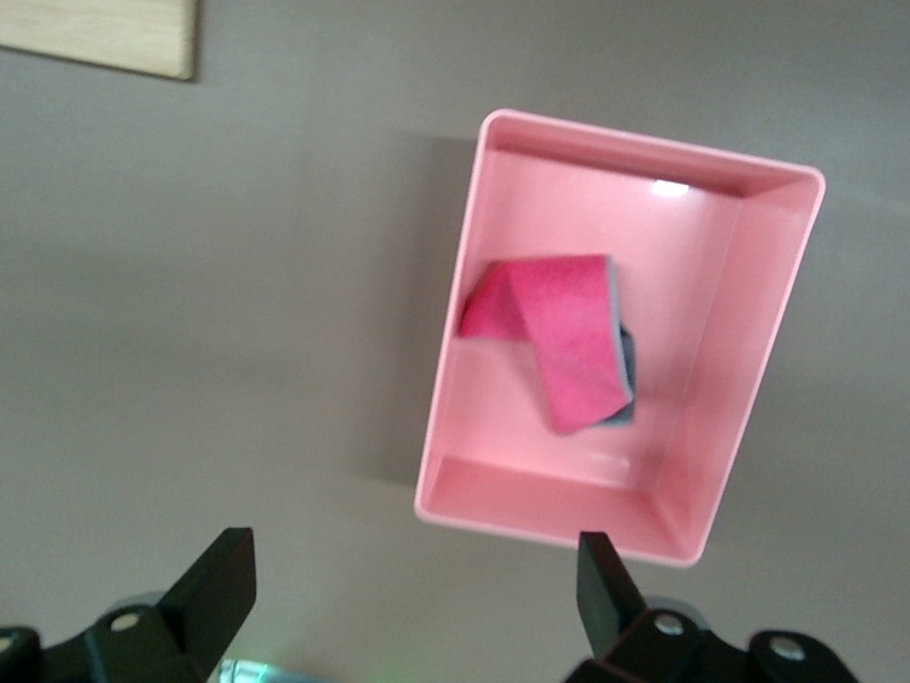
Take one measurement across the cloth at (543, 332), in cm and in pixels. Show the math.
Physical span ≈ 15.7 cm
Opposite edges: (534, 257), (556, 433)
Span in the image = √((556 − 534)² + (433 − 257)²) = 177 px
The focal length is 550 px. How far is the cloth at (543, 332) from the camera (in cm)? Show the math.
Depth = focal length × physical span / span in the image = 550 × 15.7 / 177 = 48.8 cm
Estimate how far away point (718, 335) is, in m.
0.482
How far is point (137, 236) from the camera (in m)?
0.511
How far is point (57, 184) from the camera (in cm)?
50.2
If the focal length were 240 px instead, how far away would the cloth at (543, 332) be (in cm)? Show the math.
Depth = focal length × physical span / span in the image = 240 × 15.7 / 177 = 21.3 cm
